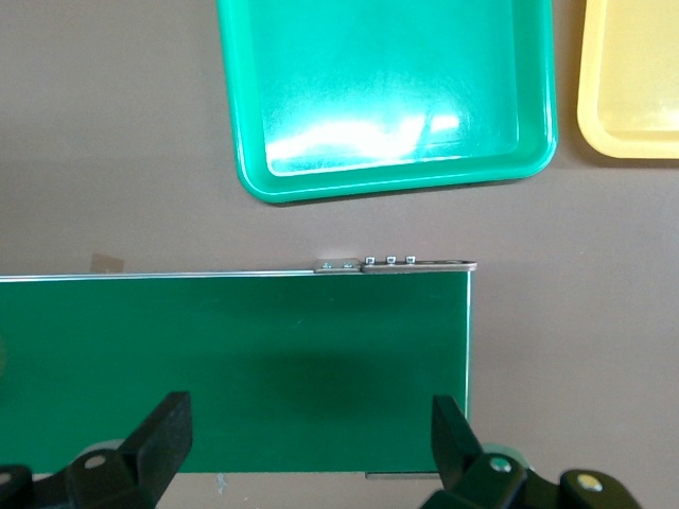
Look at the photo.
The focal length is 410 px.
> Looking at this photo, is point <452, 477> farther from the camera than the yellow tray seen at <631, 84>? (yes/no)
No
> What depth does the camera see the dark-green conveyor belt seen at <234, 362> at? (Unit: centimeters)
Roughly 29.6 centimeters from the viewpoint.
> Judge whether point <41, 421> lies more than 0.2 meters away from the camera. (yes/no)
Yes
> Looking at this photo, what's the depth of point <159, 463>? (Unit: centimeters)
I'd say 12.3 centimeters.
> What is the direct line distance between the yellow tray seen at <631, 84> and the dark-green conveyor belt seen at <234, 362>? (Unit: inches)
15.0 inches
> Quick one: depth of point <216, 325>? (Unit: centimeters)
Depth: 29.3 centimeters.
